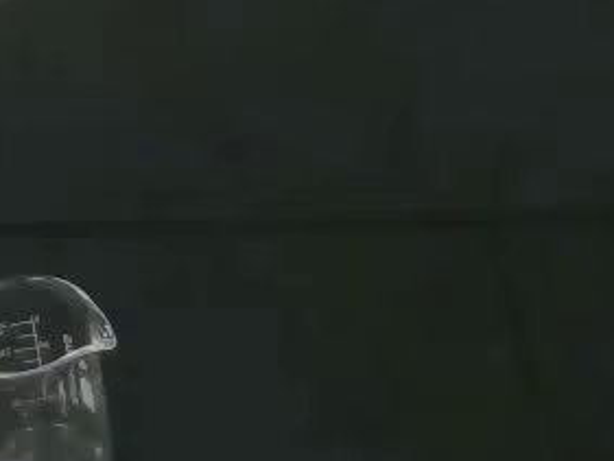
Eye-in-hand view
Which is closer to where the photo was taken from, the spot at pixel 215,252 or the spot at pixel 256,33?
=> spot at pixel 215,252
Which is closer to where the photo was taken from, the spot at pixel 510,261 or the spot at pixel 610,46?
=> spot at pixel 510,261
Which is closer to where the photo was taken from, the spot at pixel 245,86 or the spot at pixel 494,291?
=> spot at pixel 494,291
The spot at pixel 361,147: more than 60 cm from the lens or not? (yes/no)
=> Yes.
